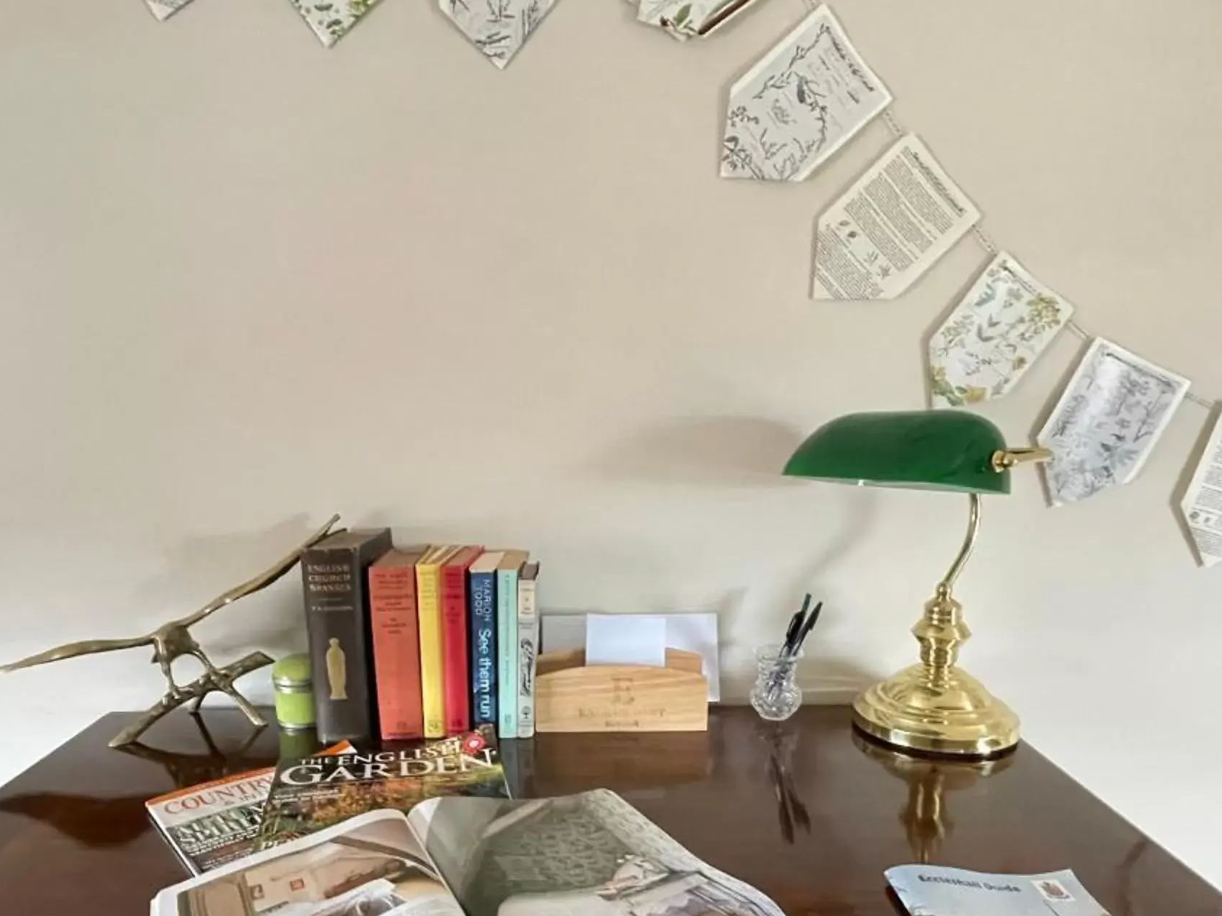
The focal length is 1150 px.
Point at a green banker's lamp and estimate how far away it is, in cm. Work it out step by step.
Position in the image: (941, 627)
Opposite edges: (911, 414), (946, 753)
Size in pixels = √((946 − 911)² + (753 − 414)²) = 341 px
True size ≈ 32.7 cm
Depth = focal length × true size / size in pixels = 1150 × 32.7 / 341 = 110.3 cm
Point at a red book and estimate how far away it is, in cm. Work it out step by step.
Position in the image: (396, 644)
Opposite edges: (391, 551), (400, 738)
Size in pixels = √((400 − 391)² + (738 − 551)²) = 187 px
True size ≈ 19.4 cm
Depth = focal length × true size / size in pixels = 1150 × 19.4 / 187 = 119.3 cm
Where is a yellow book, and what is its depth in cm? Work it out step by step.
Position in the image: (433, 638)
Opposite edges: (430, 546), (433, 735)
Size in pixels = √((433 − 430)² + (735 − 546)²) = 189 px
True size ≈ 19.5 cm
Depth = focal length × true size / size in pixels = 1150 × 19.5 / 189 = 118.7 cm
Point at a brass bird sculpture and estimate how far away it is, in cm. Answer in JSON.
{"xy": [180, 646], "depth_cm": 124.7}
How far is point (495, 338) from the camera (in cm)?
127.4
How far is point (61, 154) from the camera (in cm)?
124.3
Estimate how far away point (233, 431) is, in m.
1.314
